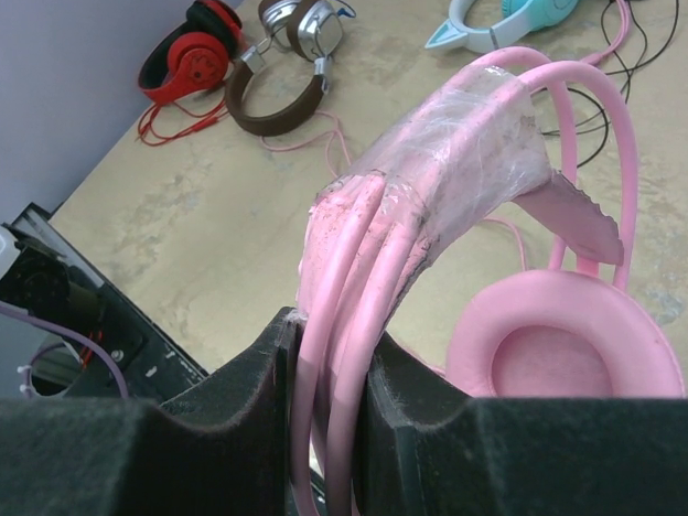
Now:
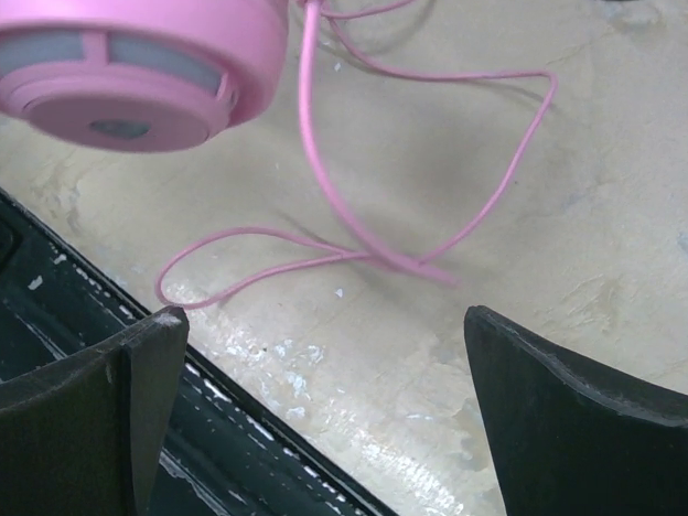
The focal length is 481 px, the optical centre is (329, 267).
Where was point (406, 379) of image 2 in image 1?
hidden
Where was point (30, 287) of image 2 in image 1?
[147, 374]
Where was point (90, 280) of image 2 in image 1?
[189, 369]
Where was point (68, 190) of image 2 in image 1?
[183, 308]
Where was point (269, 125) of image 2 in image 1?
hidden
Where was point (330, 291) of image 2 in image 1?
hidden
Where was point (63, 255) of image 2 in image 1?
[173, 352]
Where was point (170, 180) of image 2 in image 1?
[252, 299]
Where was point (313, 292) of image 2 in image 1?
hidden
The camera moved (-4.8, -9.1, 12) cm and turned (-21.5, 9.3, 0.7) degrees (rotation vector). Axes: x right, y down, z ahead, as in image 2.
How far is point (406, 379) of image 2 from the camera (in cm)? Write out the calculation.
In image 1: hidden, so can't triangulate
Estimated depth ≈ 32.2 cm
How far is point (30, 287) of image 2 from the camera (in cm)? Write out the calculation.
In image 1: (147, 374)
Lens distortion: small
With the camera's turn undone = (147, 374) rotated by (21.5, -9.3, -0.7) degrees = (54, 195)
Shift in y = 195 - 287 = -92 px
Pixels from centre = 195 - 267 = -72 px
Depth = (focal length · move down - pixels from centre · move ahead) / shift = (481 · (-9.1) - (-72) · 12) / (-92) = (-4377.1 - (-864)) / (-92) = -3513.1 / (-92) = 38.2 cm
